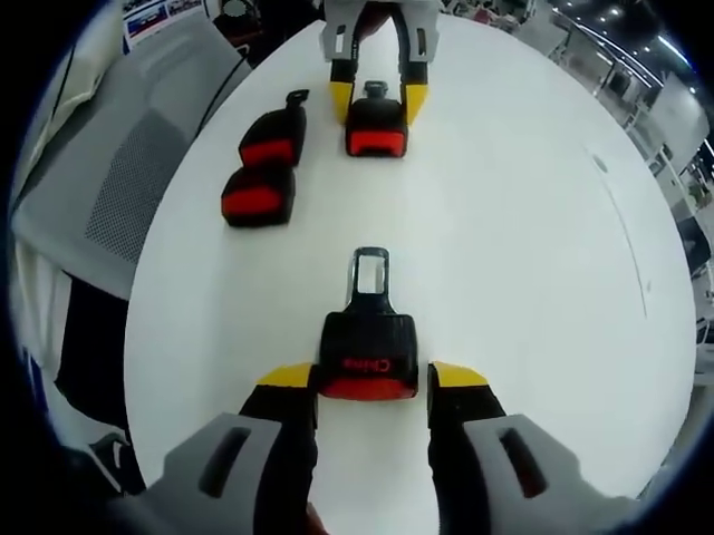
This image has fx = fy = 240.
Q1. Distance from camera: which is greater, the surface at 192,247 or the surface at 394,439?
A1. surface at 192,247

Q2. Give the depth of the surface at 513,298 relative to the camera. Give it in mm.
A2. 151

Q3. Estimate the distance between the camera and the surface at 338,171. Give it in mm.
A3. 192

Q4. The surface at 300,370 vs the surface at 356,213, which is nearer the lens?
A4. surface at 300,370

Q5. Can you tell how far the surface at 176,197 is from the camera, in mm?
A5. 183

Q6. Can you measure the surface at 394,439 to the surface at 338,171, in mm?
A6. 207

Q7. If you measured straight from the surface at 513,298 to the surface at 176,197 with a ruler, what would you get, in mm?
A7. 324

